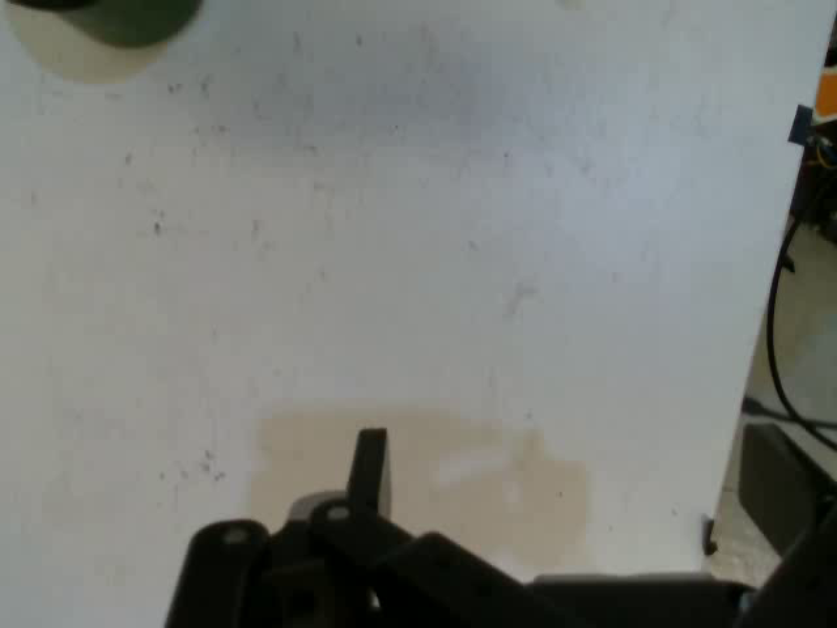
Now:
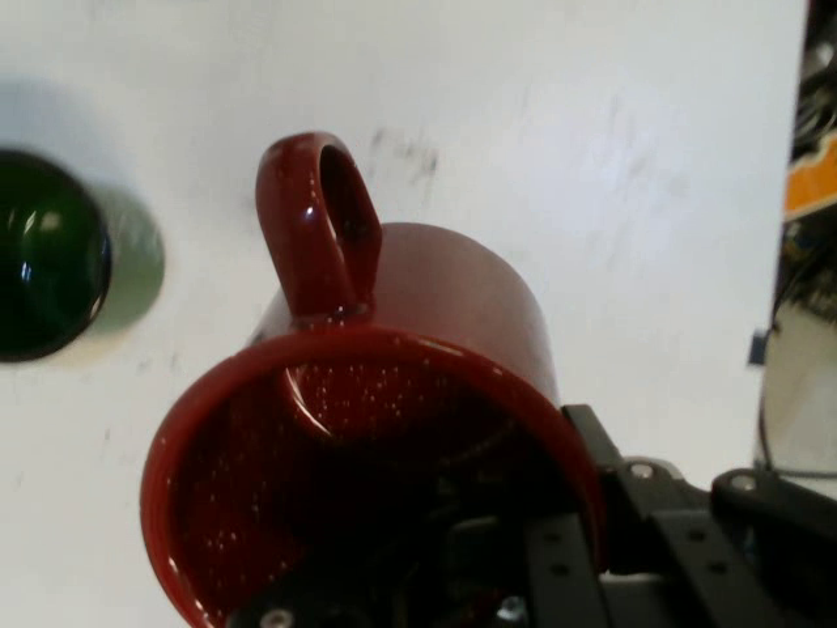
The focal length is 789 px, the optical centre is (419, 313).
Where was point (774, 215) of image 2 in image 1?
out of view
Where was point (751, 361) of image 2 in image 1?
[791, 139]
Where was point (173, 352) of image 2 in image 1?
[206, 72]
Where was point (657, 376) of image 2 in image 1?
[695, 140]
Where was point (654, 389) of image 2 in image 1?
[690, 153]
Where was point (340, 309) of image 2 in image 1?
out of view
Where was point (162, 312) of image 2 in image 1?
[200, 29]
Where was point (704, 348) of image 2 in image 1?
[745, 115]
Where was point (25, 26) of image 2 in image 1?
out of view
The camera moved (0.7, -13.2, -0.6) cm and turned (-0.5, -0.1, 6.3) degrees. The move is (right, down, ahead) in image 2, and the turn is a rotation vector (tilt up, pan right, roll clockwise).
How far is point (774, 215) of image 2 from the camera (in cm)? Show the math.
Match in image 1: out of view, so can't triangulate
Depth: about 38.3 cm
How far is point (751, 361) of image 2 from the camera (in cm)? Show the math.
Match in image 1: (791, 139)
Lens distortion: small
Without the rotation = (791, 139) rotated by (0.5, 0.1, -6.3) degrees = (772, 92)
Parallax in y = 92 - 361 = -269 px
Pixels from centre = 92 - 313 = -221 px
Depth = (focal length * move down - pixels from centre * move ahead) / parallax = (789 * (-13.2) - (-221) * (-0.6)) / (-269) = (-10414.8 - 132.6) / (-269) = -10547.4 / (-269) = 39.2 cm
